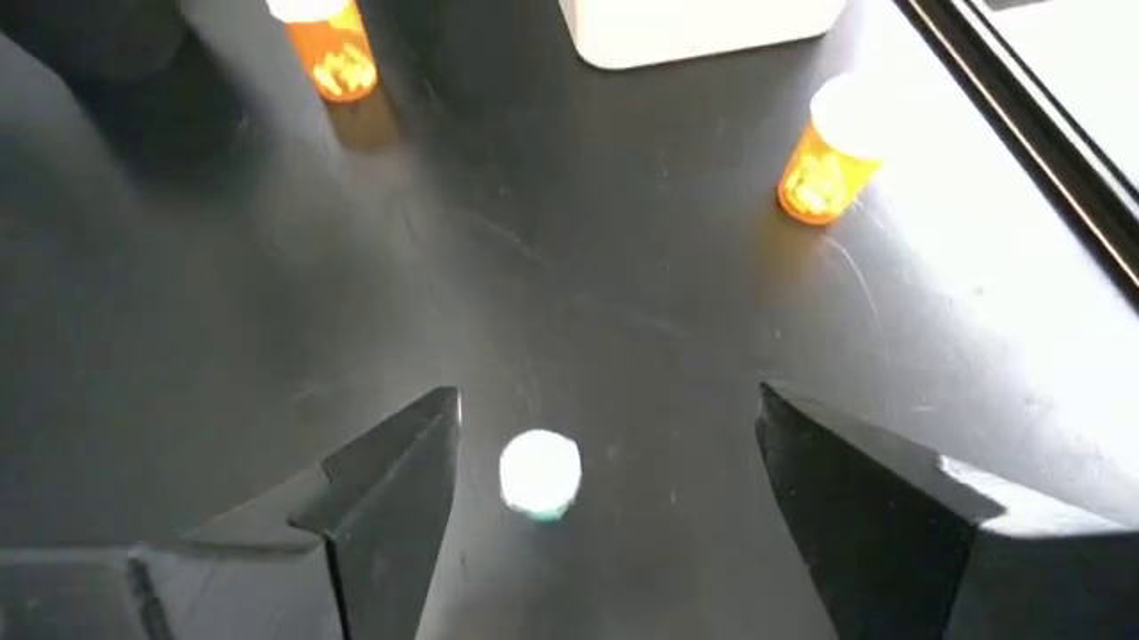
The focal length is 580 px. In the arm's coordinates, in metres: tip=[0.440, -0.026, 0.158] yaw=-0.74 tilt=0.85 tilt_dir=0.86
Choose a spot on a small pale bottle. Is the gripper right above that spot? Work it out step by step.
Small pale bottle: pixel (540, 475)
Where the gripper would land: (598, 535)
Offset right in the picture ≈ -0.021 m
Offset up in the picture ≈ 0.011 m
Picture right, in the arm's axes = (cos(yaw), sin(yaw)) = (cos(-0.74), sin(-0.74)) = (0.738, -0.674)
Picture up, in the arm's axes = (-sin(yaw), cos(yaw)) = (0.674, 0.738)
Move = offset right * picture right + offset up * picture up = -0.021 * (0.738, -0.674) + 0.011 * (0.674, 0.738) = (-0.008, 0.022) m
Goal = tip + move = (0.440, -0.026) + (-0.008, 0.022) = (0.432, -0.004) m
Distance to move = sqrt((-0.008)^2 + 0.022^2) = 0.023 m
Lined up (within 0.02 m)? 0.023 >= 0.02, so no
